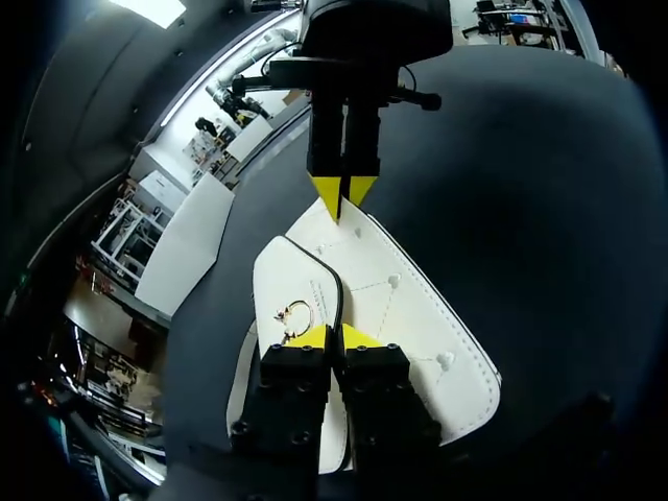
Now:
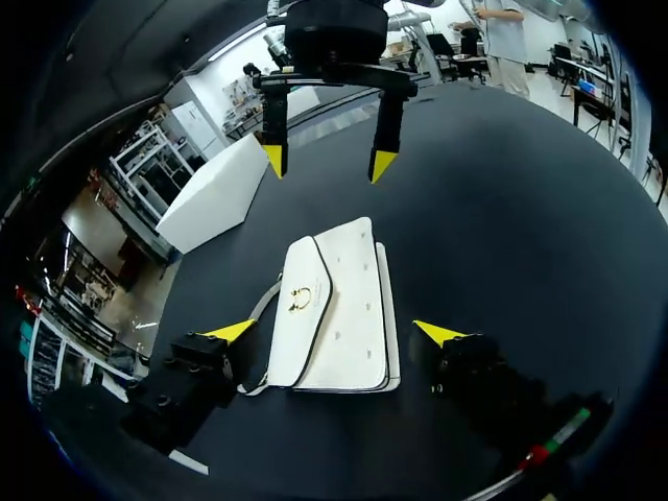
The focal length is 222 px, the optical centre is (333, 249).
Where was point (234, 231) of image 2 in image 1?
[209, 273]
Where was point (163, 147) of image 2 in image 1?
[140, 221]
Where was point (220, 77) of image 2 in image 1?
[177, 140]
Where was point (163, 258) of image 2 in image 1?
[168, 329]
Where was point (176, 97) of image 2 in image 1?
[141, 169]
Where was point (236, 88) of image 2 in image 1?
[195, 146]
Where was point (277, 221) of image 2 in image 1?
[248, 246]
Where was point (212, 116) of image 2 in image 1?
[179, 179]
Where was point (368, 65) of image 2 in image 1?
moved
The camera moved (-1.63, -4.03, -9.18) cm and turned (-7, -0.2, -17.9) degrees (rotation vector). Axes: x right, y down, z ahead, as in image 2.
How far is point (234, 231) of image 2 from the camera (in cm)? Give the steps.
Match in image 1: (209, 273)
Lens distortion: too large to triangulate
Depth ≈ 56.2 cm
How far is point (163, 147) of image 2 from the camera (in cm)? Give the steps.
Match in image 1: (140, 221)
Lens distortion: too large to triangulate
Depth ≈ 309.3 cm
